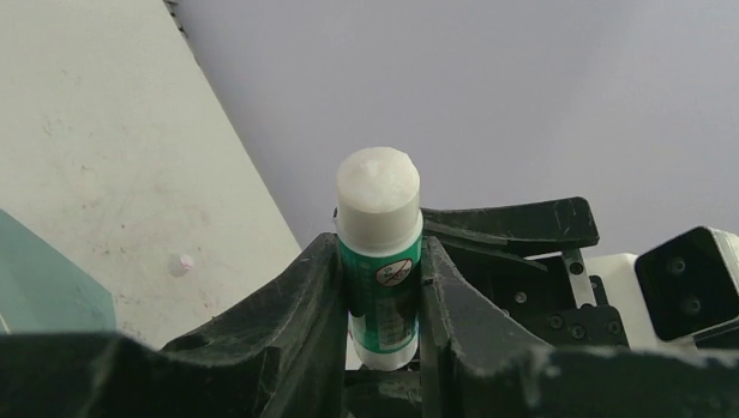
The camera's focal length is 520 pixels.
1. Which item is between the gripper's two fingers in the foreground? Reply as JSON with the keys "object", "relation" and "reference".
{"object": "green and white tube", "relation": "between", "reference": "gripper fingers"}
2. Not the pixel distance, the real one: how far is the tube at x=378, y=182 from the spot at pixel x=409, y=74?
77.0 cm.
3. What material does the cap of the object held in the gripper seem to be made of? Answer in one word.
Plastic
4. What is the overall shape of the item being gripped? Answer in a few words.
An upright cylinder
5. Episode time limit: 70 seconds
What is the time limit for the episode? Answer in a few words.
70 seconds
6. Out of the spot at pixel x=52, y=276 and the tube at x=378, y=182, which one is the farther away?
The spot at pixel x=52, y=276.
